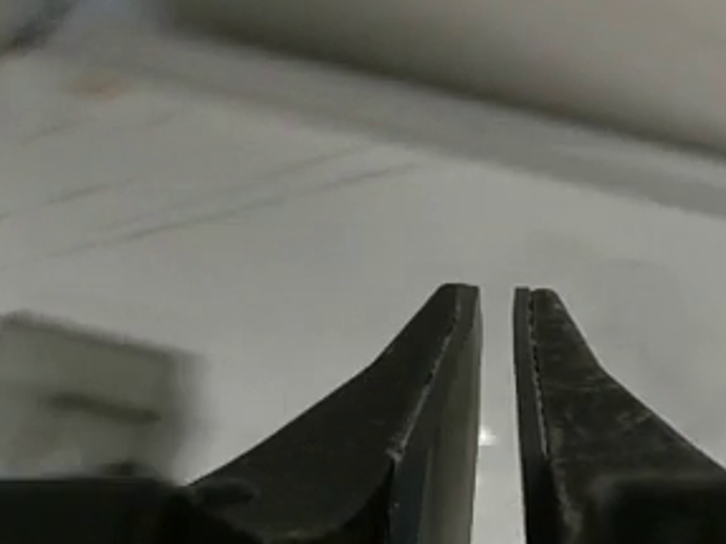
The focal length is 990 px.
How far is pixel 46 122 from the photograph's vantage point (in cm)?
52.3

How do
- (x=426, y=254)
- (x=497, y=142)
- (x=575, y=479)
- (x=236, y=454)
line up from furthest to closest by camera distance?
(x=497, y=142) → (x=426, y=254) → (x=236, y=454) → (x=575, y=479)

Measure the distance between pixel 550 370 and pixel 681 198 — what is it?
0.416 meters

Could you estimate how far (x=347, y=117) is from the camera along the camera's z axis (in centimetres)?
52.0

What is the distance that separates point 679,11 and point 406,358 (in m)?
0.401

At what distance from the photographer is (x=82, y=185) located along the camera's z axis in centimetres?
50.5

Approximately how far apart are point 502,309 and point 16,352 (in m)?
0.214

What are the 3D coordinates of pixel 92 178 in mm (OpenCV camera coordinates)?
(-129, -47, 507)

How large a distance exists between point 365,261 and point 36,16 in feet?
0.784

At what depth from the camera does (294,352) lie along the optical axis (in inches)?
18.12

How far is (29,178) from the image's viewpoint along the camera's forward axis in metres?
0.508

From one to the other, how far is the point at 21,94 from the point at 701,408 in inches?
14.63

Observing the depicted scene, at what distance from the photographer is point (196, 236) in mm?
490

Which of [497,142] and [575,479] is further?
[497,142]

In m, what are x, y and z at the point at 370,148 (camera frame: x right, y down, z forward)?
(0.005, -0.064, 0.510)

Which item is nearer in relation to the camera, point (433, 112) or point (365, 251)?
point (365, 251)

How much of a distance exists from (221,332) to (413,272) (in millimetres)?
91

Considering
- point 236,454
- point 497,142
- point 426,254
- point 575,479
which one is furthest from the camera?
point 497,142

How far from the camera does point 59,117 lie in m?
0.524

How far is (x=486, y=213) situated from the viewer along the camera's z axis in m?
0.490

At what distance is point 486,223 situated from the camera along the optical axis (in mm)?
487

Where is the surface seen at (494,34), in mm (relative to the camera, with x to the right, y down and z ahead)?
(72, -131, 537)

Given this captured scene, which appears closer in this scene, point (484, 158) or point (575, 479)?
point (575, 479)
